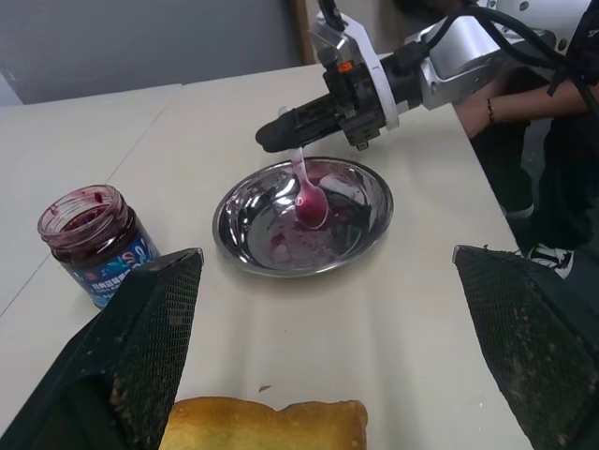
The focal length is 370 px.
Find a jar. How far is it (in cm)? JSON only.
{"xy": [94, 234], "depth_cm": 22.7}
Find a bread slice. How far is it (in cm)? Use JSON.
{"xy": [204, 422], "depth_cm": 18.5}
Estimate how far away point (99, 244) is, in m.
0.230
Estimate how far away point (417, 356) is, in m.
0.212
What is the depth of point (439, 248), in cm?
26.8
